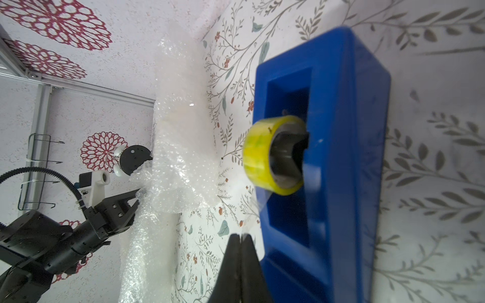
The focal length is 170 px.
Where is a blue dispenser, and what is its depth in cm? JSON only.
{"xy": [345, 131], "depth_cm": 7.8}
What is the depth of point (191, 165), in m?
0.208
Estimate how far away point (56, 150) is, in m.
0.656
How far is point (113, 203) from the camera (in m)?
0.357
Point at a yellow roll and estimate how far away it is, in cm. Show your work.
Position in the image: (258, 152)
Endpoints: (270, 191), (278, 117)
Size in pixels = sqrt((278 - 270)^2 + (191 - 117)^2) = 74 px
Physical size ≈ 3.7 cm
Distance from the camera = focal length * physical size / size in pixels = 170 * 3.7 / 74 = 8.5 cm
